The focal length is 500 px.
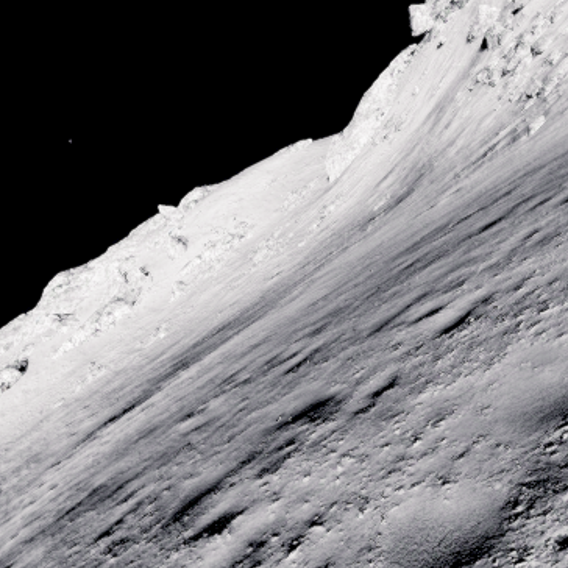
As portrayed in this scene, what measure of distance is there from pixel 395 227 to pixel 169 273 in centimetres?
4536

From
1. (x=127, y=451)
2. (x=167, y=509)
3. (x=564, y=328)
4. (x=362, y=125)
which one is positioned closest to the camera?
(x=564, y=328)

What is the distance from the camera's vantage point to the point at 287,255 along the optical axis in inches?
1783

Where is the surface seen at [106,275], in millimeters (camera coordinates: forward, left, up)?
(76006, 25117, 848)

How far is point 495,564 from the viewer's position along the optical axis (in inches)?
93.8

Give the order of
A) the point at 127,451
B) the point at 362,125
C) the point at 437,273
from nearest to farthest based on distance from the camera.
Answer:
the point at 437,273 < the point at 127,451 < the point at 362,125

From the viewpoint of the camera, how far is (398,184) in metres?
35.7

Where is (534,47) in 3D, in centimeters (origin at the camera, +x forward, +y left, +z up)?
(2843, -1439, 1339)

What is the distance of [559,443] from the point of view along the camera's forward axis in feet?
9.58

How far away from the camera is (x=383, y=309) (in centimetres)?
935

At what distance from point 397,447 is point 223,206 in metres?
67.6

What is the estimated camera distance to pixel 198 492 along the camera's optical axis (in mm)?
6203

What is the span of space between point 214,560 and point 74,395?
168ft

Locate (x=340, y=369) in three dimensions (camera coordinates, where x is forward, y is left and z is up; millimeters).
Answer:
(7350, -877, -1291)

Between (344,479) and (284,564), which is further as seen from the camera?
(344,479)

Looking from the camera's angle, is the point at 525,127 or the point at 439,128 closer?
the point at 525,127

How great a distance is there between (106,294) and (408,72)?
46.8 metres

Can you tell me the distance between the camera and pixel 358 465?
14.0ft

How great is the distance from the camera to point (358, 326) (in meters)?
9.34

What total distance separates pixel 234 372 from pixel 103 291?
2512 inches

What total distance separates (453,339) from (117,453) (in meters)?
11.1

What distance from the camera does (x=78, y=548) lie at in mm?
7547

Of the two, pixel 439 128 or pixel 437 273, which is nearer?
pixel 437 273
